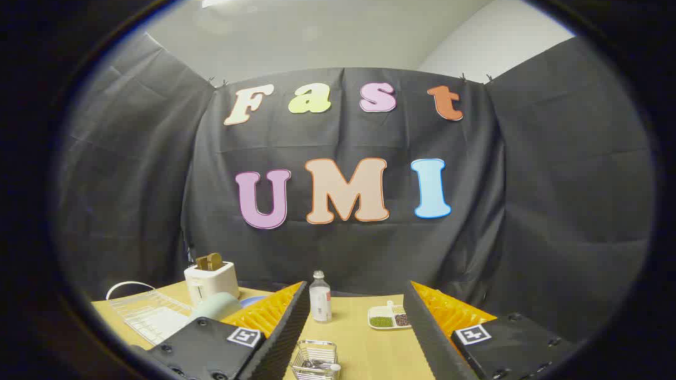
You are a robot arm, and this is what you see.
Q1. depth of point (399, 237)
A1. about 80.3 centimeters

Q2. How far is it from point (464, 104) over to point (289, 239)?
A2. about 120.1 centimeters

Q3. is point (315, 58) closer than 90 centimeters to the camera
A3. no

Q4. Point (269, 147) is how far from the camera?
A4. about 97.0 centimeters

Q5. How far away from the viewer does point (289, 239) sit?
A5. about 90.4 centimeters

